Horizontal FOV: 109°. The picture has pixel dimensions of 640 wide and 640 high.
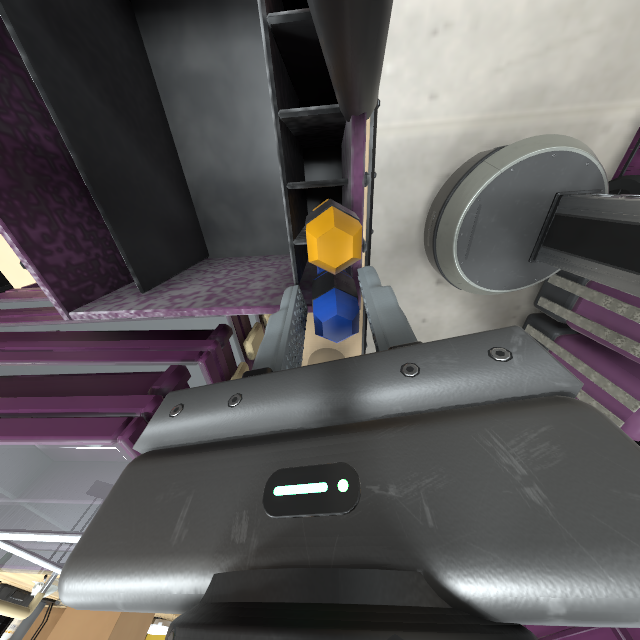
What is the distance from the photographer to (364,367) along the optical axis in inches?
2.46

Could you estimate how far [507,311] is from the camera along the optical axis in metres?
1.238

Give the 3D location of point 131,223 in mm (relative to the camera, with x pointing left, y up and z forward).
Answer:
(172, 88, 205)

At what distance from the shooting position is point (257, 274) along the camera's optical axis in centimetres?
25.3

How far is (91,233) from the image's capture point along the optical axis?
217 millimetres

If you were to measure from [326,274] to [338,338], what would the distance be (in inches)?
1.92

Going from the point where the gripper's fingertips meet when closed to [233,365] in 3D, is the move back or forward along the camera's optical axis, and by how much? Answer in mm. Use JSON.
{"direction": "forward", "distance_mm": 85}

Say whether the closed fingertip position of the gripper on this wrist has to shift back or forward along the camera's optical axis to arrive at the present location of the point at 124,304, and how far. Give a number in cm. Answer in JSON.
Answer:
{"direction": "forward", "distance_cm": 5.2}

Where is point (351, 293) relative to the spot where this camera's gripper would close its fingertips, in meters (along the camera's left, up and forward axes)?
(-0.011, -0.005, -0.018)

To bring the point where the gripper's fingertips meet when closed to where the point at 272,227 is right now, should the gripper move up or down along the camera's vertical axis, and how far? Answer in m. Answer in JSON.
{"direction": "up", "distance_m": 0.105}

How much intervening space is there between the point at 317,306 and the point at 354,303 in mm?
21

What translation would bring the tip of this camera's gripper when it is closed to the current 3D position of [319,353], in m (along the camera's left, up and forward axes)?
(0.008, -0.085, 0.285)

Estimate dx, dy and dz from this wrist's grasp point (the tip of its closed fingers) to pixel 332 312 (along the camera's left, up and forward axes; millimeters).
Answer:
(1, -17, -34)

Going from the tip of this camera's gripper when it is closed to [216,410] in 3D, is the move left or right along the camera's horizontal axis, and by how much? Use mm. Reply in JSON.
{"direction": "left", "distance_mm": 38}

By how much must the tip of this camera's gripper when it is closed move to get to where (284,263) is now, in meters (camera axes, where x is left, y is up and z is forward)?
(0.052, 0.051, 0.133)

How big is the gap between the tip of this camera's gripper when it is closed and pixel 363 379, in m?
0.099

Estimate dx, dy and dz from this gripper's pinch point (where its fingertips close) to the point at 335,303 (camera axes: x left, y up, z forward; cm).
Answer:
(-0.1, -1.2, -3.3)

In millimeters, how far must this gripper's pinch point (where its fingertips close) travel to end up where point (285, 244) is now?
195

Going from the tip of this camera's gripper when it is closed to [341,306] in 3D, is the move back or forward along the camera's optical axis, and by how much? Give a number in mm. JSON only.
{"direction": "back", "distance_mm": 33}

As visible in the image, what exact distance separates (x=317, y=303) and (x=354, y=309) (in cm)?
2.1
